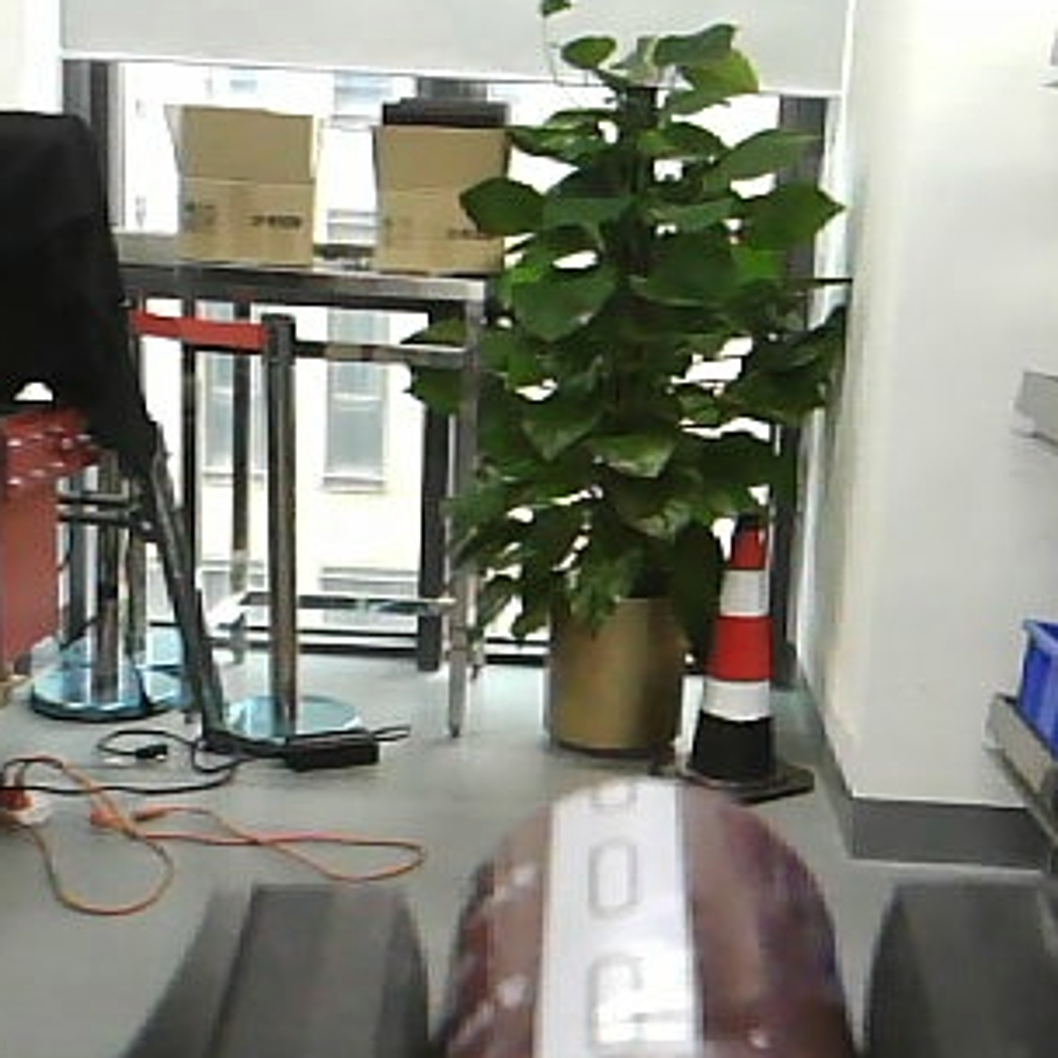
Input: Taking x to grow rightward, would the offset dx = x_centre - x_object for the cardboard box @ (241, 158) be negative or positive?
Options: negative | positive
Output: positive
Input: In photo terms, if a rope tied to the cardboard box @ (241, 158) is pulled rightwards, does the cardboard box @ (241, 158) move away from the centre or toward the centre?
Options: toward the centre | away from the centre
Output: toward the centre
